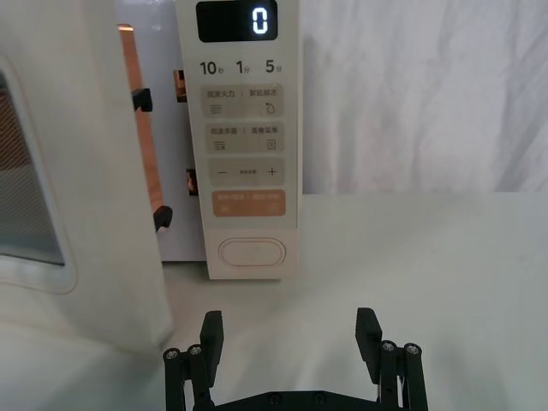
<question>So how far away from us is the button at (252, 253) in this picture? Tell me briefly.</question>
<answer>11.5in, roughly.</answer>
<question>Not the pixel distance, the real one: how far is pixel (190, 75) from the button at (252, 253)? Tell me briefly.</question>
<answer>Straight line: 5.9in.</answer>
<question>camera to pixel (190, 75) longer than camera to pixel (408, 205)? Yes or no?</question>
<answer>No.</answer>
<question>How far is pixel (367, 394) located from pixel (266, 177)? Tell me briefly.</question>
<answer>roughly 6.5in</answer>
